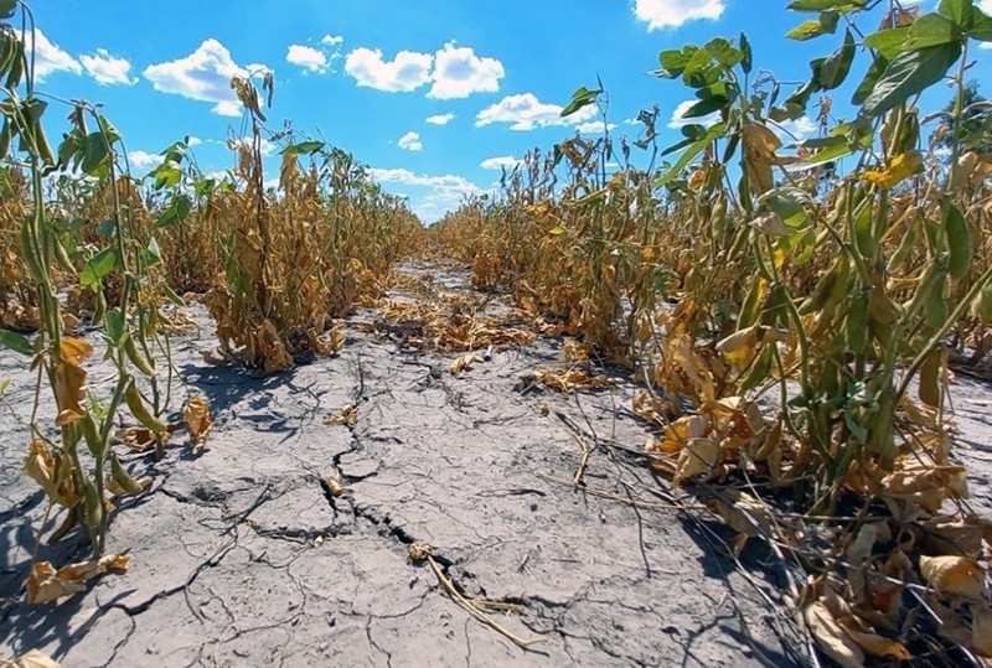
Roughly how long would you say the seed pod near (957, 242) is? [cm]
4.7 centimetres

how long is the dry leaf near (68, 576)
[cm]
7.9 centimetres

